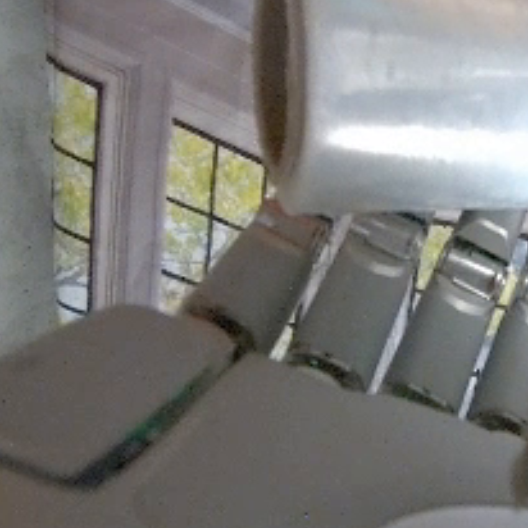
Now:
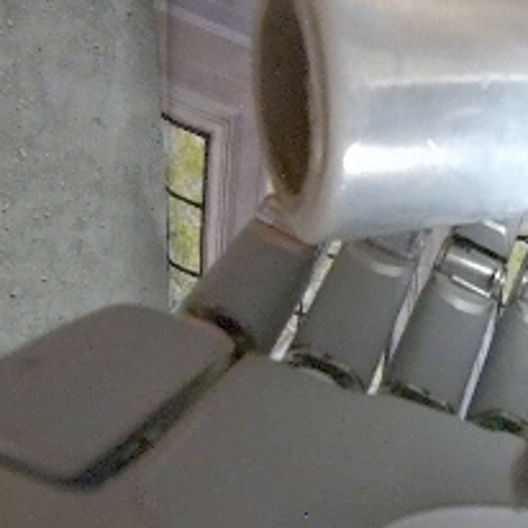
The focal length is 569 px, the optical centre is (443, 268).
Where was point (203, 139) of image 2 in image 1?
[95, 90]
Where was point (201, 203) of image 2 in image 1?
[92, 161]
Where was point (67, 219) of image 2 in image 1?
out of view
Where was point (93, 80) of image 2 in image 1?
out of view
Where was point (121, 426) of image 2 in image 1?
on the gripper
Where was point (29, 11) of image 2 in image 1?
out of view
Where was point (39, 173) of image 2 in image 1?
out of view
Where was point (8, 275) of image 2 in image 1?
out of view
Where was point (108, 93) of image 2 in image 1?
out of view
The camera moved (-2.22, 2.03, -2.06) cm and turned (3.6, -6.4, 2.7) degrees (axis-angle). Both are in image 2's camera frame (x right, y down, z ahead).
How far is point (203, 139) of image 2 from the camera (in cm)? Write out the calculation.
In image 1: (95, 90)
Lens distortion: small, but non-square pixels can throw off triangulation
Estimated depth ≈ 65.9 cm
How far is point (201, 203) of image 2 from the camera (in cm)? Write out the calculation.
In image 1: (92, 161)
Lens distortion: small, but non-square pixels can throw off triangulation
Estimated depth ≈ 66.3 cm
